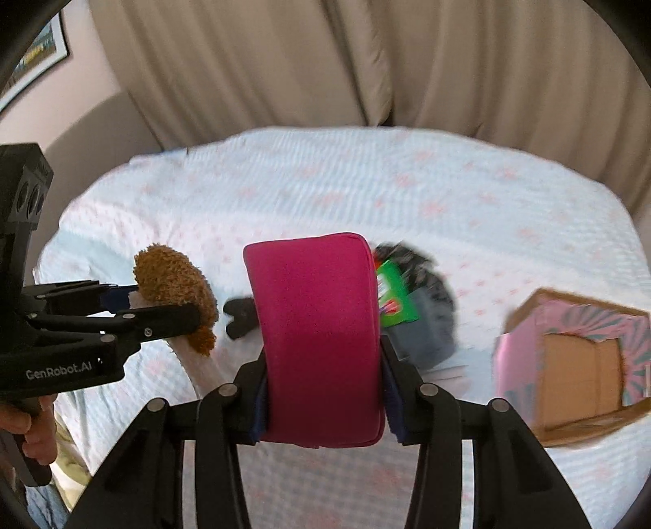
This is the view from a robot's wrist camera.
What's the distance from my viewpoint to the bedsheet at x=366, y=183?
It's about 47.2cm away.
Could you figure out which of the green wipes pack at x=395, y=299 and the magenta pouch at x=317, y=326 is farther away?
The green wipes pack is more distant.
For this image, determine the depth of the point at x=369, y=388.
Maybe 8.6cm.
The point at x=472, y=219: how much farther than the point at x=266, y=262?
Roughly 28.9cm farther from the camera.
